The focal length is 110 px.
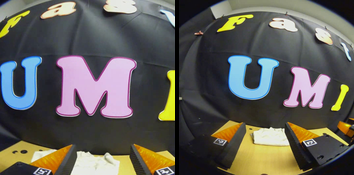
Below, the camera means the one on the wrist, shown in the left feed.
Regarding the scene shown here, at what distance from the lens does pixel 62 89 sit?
0.494m

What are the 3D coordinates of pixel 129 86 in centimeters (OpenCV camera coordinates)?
(19.0, -1.0, 45.3)

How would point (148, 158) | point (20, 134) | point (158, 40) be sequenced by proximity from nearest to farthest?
point (148, 158), point (158, 40), point (20, 134)

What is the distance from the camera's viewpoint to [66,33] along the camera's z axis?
48.2 centimetres

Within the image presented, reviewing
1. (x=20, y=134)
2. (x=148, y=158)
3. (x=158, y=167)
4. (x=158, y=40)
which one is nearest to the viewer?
(x=158, y=167)

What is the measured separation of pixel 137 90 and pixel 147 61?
0.574 feet

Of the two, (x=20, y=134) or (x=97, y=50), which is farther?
(x=20, y=134)

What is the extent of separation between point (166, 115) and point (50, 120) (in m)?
0.630

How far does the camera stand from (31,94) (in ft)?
1.630

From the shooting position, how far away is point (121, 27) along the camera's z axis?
449 millimetres

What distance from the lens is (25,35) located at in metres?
0.488

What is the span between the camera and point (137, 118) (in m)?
0.456

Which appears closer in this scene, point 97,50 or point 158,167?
point 158,167

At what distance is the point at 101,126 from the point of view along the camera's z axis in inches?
19.32

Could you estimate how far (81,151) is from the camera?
1.807 feet

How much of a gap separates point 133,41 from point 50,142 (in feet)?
2.692

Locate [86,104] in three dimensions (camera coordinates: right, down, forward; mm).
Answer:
(-7, 89, 483)

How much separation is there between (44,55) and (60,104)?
30.5 centimetres

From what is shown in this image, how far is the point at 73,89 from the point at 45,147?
56.5 cm

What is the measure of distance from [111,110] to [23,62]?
53.7 cm

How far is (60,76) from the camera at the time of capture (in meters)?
0.500

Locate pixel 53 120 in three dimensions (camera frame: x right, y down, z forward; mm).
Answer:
(-184, 192, 525)

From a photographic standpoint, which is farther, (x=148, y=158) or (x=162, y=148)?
(x=162, y=148)
